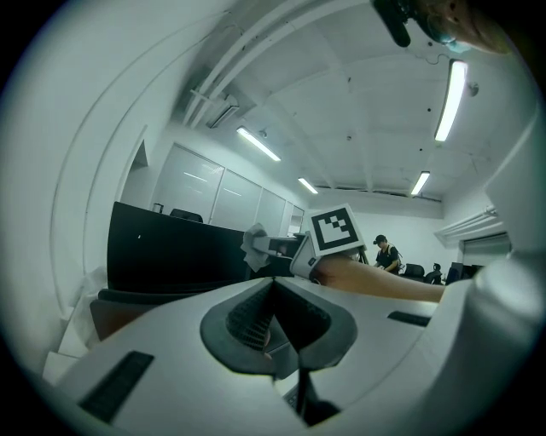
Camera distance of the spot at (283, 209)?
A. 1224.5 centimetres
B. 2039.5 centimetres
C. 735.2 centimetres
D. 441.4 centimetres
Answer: D. 441.4 centimetres
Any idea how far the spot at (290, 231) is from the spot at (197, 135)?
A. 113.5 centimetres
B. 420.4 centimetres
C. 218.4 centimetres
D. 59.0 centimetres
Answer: B. 420.4 centimetres
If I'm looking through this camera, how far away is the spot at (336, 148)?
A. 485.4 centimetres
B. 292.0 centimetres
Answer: B. 292.0 centimetres
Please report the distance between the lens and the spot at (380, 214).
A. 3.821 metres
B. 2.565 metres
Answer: A. 3.821 metres
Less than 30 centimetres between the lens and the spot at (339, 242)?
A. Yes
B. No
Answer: A. Yes
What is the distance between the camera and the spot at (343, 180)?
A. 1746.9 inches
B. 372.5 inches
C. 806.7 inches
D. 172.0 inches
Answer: D. 172.0 inches
